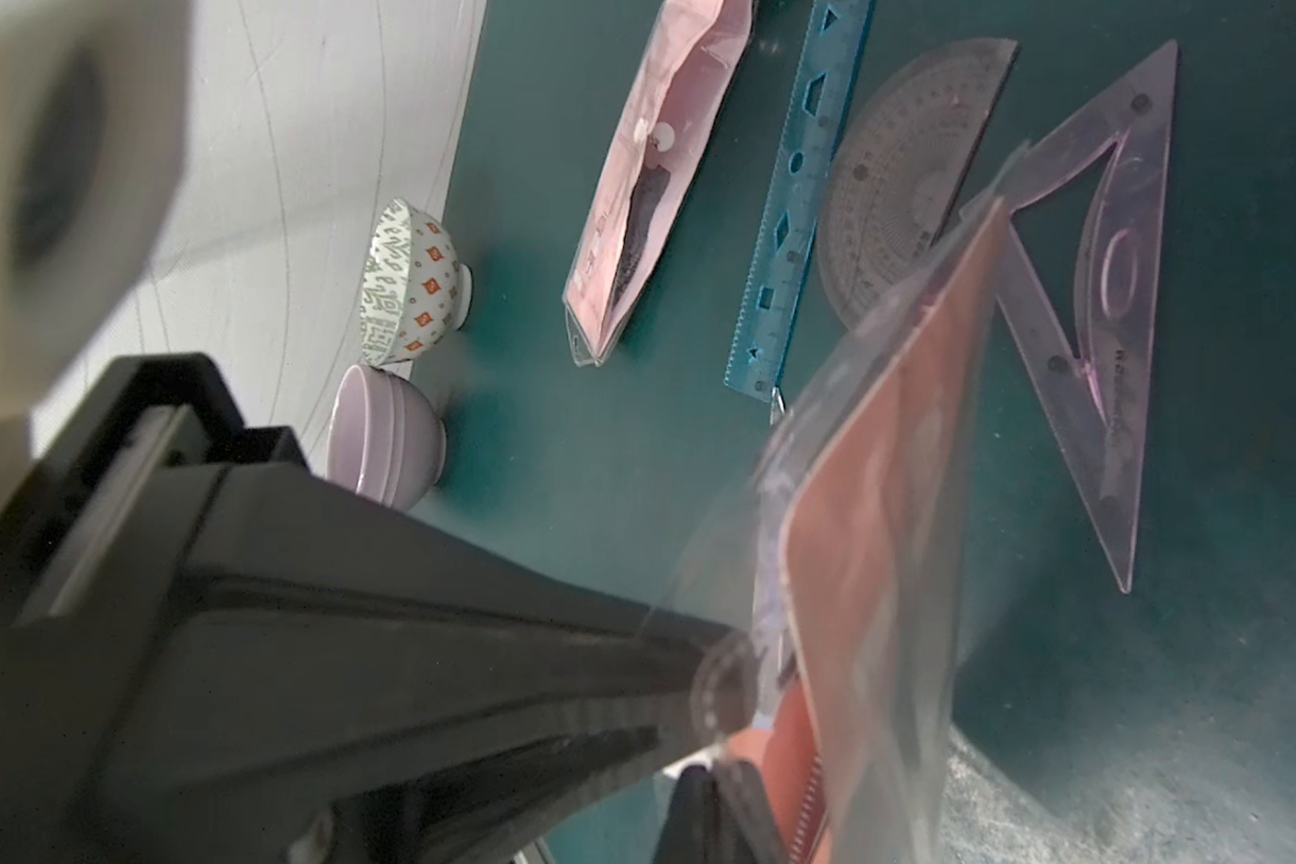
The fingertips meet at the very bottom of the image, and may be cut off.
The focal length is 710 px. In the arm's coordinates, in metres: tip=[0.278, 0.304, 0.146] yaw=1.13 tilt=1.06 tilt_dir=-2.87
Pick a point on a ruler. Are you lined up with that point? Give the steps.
Ruler: pixel (844, 2)
Where the gripper would land if lowered vertically: (1113, 716)
Error right in the picture ≈ -0.064 m
Error up in the picture ≈ 0.241 m
Picture right, in the arm's axes = (cos(yaw), sin(yaw)) = (cos(1.13), sin(1.13)) = (0.427, 0.904)
Picture up, in the arm's axes = (-sin(yaw), cos(yaw)) = (-0.904, 0.427)
Move = error right · picture right + error up · picture up = -0.064 · (0.427, 0.904) + 0.241 · (-0.904, 0.427) = (-0.245, 0.045) m
New position = tip + move = (0.278, 0.304) + (-0.245, 0.045) = (0.033, 0.349) m
Length of the move = √((-0.245)² + 0.045²) = 0.249 m
Lined up (within 0.02 m)? 0.249 ≥ 0.02, so no
